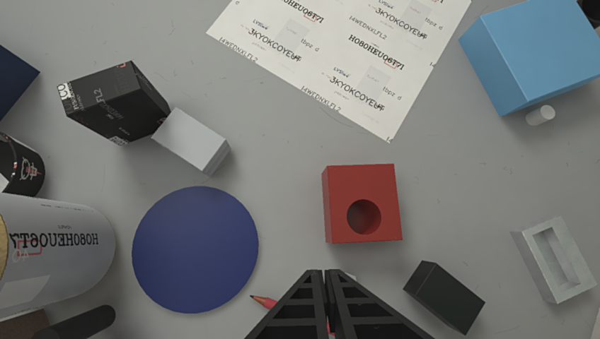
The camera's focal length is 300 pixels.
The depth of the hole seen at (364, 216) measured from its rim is 2.7 cm.
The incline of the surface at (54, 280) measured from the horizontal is 90 deg.
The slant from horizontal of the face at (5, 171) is 0 deg.
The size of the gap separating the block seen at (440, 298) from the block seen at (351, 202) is 3.4 cm.
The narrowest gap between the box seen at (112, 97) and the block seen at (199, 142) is 0.3 cm.
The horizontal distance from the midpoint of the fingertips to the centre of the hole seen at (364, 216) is 5.8 cm.
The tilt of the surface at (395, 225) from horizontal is 0 deg.
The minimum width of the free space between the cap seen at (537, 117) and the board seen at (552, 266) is 8.9 cm.
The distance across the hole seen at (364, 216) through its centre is 2.8 cm.
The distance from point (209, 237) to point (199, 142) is 8.0 cm.
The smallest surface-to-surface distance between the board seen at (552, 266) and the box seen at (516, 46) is 10.2 cm.
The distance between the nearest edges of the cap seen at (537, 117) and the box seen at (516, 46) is 0.6 cm.
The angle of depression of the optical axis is 77 deg.
